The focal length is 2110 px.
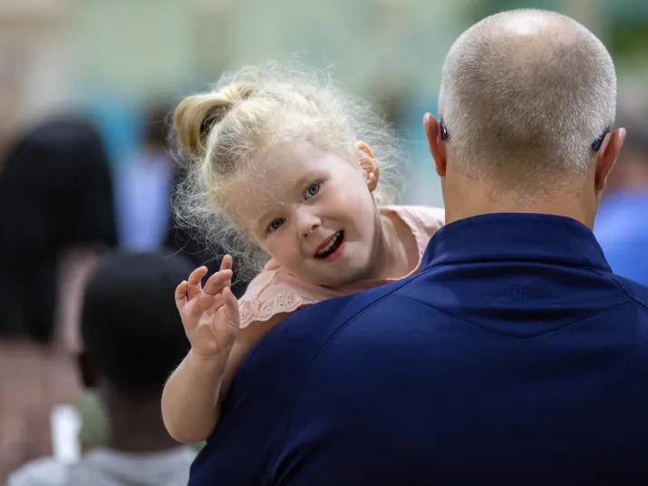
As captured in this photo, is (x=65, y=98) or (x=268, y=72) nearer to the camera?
(x=268, y=72)

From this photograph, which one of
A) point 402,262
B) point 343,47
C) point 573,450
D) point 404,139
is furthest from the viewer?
point 343,47

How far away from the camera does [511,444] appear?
9.20 ft

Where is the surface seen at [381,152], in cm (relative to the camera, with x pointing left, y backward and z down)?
(-12, -441, -19)

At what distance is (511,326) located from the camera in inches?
113

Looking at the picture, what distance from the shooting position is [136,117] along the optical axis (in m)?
18.9

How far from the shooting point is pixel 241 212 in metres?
3.94

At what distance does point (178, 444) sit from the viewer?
15.8 ft

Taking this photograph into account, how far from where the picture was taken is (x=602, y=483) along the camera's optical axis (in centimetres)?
279

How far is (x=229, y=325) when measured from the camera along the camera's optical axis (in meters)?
3.23

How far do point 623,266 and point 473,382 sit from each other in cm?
438

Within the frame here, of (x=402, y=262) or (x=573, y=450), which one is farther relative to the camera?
(x=402, y=262)

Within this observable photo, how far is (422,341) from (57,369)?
4.65 m

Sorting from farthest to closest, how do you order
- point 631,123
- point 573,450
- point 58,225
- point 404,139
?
1. point 58,225
2. point 631,123
3. point 404,139
4. point 573,450

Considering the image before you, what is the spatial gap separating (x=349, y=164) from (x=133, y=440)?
38.6 inches

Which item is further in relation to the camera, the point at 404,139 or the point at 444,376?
the point at 404,139

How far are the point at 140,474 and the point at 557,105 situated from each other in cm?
189

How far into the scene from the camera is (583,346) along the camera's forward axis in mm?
2842

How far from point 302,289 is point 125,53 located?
1614 centimetres

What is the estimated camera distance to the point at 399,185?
5714 millimetres

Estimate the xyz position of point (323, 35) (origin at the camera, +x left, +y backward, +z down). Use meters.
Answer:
(0.00, -19.31, -1.89)

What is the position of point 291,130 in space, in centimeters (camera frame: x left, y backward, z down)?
(6, -392, -21)

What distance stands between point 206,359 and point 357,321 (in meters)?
0.35
